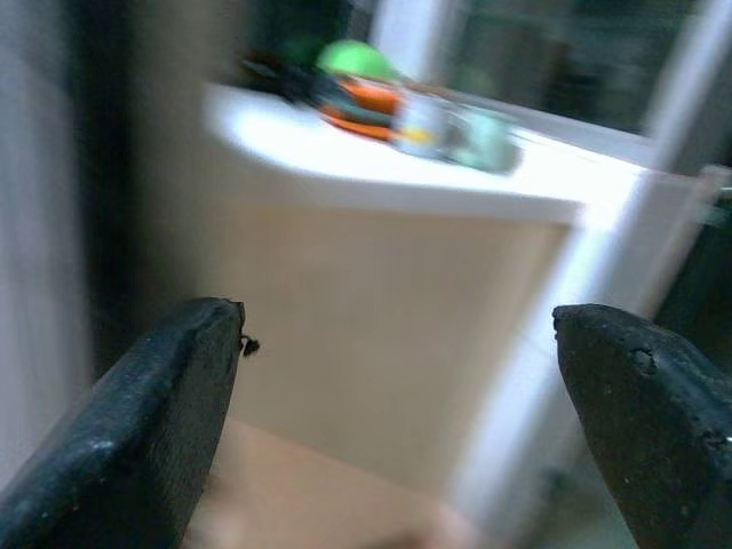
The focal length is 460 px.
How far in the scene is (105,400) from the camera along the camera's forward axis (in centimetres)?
6.1

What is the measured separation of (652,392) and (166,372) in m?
0.070

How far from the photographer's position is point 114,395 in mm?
61

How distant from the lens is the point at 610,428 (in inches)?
3.14

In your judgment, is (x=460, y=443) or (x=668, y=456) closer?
(x=668, y=456)

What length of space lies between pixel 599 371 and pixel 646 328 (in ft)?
0.036

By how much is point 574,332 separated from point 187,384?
0.071m

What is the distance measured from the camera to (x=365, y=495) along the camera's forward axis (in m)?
0.801

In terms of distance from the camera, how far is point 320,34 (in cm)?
96.8

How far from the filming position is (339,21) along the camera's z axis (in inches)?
39.75

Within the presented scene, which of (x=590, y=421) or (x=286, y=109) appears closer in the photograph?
(x=590, y=421)

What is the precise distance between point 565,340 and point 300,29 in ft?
3.239

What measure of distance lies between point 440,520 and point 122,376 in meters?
0.974

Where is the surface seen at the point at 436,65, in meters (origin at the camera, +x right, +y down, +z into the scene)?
(0.203, -0.596, 1.351)

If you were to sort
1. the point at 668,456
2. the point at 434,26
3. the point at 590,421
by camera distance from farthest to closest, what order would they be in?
the point at 434,26
the point at 590,421
the point at 668,456

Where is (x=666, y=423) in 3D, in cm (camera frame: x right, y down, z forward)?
(4.2, 2.2, 6.5)

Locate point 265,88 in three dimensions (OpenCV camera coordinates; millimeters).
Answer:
(-188, -336, 859)

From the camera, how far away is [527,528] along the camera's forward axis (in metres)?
0.941

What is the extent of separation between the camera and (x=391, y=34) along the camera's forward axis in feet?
4.025

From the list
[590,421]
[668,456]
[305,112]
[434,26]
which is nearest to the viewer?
[668,456]

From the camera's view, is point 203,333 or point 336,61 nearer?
point 203,333

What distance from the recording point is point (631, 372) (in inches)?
2.84
